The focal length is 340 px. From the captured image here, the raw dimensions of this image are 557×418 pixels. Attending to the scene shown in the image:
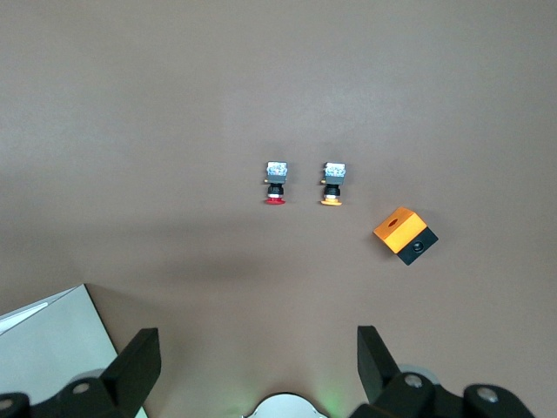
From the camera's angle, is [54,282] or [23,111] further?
[54,282]

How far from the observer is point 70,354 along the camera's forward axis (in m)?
0.57

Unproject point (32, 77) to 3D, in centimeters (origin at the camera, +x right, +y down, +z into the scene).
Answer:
(-45.5, -24.4, 61.2)

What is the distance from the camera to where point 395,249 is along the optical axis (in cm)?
57.7

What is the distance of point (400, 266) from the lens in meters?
0.66

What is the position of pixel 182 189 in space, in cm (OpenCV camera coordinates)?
(-18.7, -4.0, 64.2)

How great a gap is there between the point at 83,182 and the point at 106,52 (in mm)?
243

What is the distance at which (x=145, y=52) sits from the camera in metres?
0.60

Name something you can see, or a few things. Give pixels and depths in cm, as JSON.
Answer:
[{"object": "cabinet", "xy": [52, 349], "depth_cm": 53.7}]

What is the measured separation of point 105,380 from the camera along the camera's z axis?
0.11 m

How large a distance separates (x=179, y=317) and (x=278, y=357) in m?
0.22

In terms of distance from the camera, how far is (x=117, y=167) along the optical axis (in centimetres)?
63.7

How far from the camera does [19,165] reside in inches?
25.09

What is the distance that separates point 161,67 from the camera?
1.988 ft

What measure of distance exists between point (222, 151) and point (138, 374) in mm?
533

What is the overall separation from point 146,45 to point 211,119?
0.568 feet

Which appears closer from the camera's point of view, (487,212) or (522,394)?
(487,212)

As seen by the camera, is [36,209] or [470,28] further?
[36,209]
